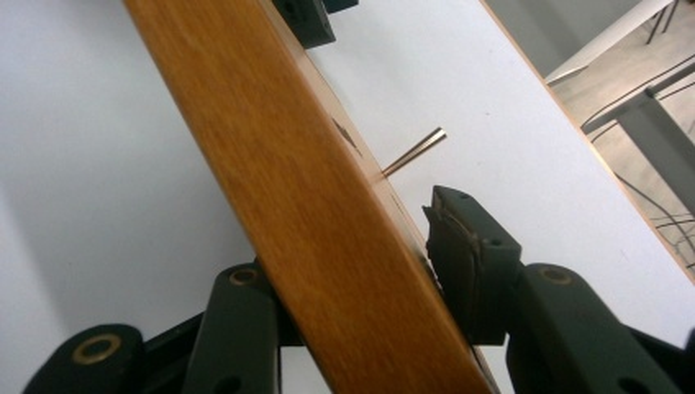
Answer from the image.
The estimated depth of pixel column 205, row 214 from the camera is 18.0 centimeters.
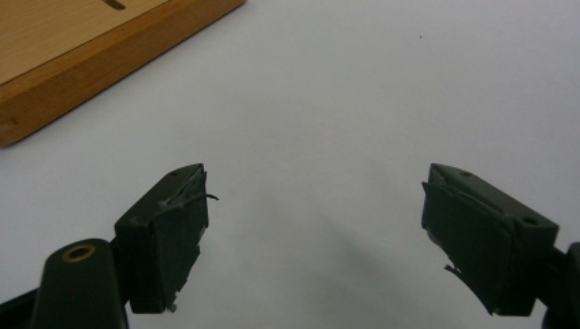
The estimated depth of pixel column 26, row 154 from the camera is 13.0 centimeters.
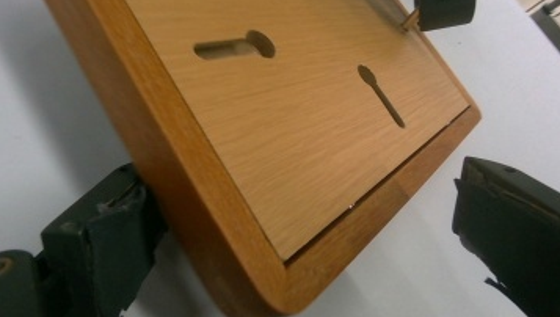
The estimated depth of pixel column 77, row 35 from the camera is 7.7 centimeters.
